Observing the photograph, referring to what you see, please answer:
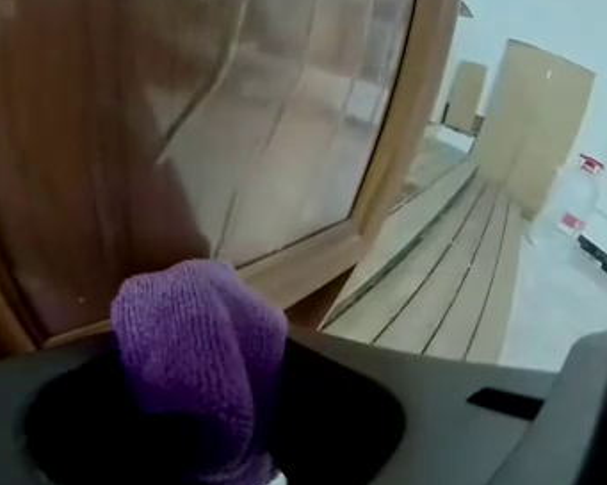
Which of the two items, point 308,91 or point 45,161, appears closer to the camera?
point 45,161

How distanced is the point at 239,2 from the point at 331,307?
0.277m

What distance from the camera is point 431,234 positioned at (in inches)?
36.66

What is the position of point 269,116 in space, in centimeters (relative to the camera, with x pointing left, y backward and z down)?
(1.0, -9.1, -4.5)

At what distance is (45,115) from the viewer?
0.127 feet

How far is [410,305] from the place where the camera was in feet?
2.133

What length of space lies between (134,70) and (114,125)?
1.6 centimetres

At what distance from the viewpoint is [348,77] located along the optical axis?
0.352 ft

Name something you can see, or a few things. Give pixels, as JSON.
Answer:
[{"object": "purple cloth", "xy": [202, 343]}]

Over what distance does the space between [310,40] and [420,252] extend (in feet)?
2.713

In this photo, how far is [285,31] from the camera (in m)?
0.074

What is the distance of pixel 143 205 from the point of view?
0.244ft

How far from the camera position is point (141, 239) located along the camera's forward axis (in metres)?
0.081

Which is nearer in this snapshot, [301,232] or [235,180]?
[235,180]

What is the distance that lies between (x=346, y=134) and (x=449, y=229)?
1.015 m

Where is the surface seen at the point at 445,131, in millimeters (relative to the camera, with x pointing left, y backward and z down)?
(-1045, -1825, -724)

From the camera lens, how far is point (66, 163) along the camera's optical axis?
0.049m

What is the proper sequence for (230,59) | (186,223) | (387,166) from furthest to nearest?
(387,166) > (186,223) > (230,59)
